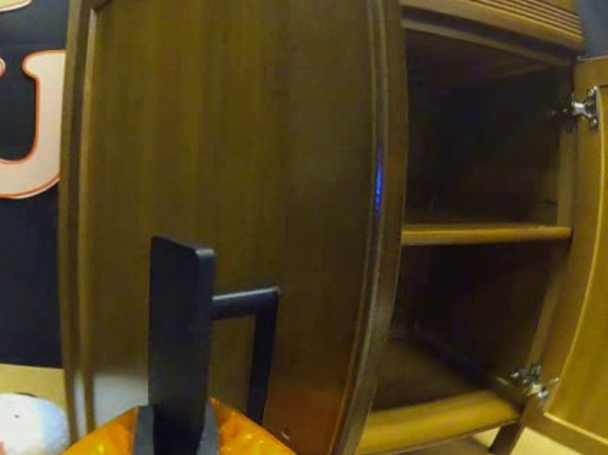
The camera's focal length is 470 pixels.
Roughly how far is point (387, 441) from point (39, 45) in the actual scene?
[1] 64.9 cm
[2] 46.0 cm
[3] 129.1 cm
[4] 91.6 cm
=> [4]
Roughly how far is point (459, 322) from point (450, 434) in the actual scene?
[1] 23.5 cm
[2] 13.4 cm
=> [1]
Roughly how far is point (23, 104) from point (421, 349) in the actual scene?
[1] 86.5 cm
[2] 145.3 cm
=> [1]
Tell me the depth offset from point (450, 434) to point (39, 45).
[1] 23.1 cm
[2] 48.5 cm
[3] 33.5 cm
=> [1]
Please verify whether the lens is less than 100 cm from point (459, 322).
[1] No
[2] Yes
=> [2]
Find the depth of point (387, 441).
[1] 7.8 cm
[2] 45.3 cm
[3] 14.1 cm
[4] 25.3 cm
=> [2]
